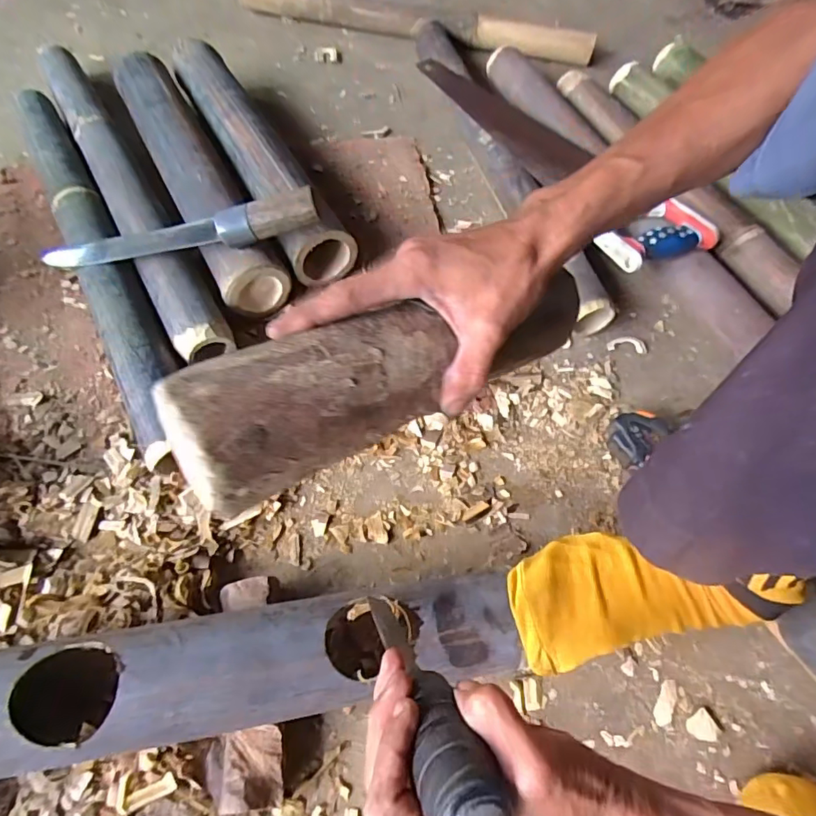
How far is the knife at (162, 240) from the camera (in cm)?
56.0
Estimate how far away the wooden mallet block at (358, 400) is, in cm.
28.8
